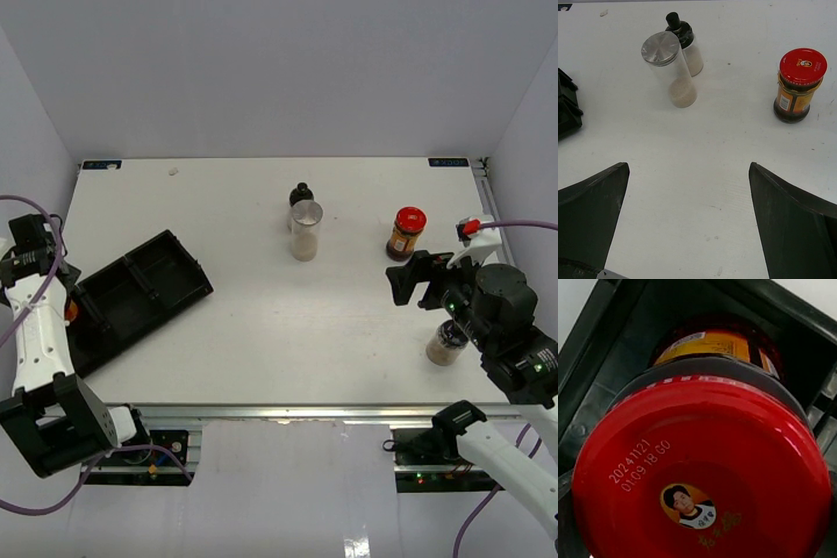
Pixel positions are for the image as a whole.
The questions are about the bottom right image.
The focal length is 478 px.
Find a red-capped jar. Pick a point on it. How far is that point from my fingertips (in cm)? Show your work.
Where the fingertips would meet: at (704, 479), depth ≈ 14.9 cm
Red-capped jar: at (701, 488), depth ≈ 11.6 cm
Ahead = object depth - fingertip depth = 11.6 - 14.9 = -3.3 cm
Right of the fingertips ≈ 0.0 cm
Down from the fingertips ≈ -0.2 cm
Total distance = √(ahead² + right² + down²) = √((-3.3)² + 0.0² + (-0.2)²) = 3.3 cm
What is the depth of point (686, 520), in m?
0.119
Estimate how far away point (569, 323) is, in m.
0.284
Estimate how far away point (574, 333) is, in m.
0.208
